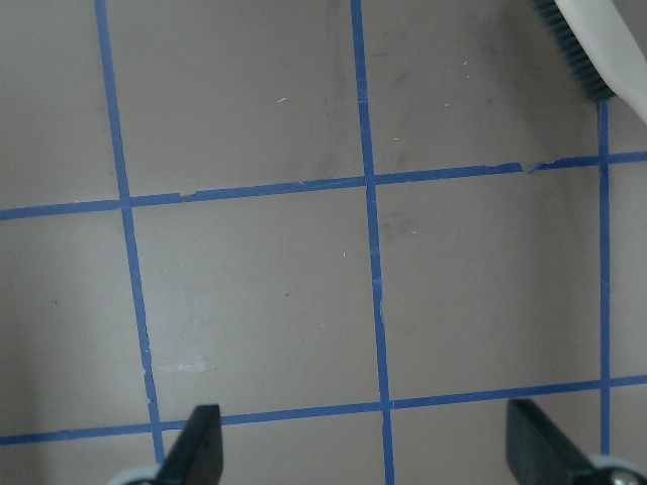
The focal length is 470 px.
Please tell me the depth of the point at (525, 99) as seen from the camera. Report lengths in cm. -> Maybe 46.2 cm.
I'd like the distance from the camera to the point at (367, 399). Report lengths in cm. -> I'd say 49.8 cm.
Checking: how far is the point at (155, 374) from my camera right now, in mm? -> 490 mm from the camera.
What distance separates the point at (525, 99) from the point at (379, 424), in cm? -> roughly 36.6 cm
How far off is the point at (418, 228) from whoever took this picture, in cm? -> 47.6 cm.
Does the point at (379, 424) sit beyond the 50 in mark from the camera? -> nope
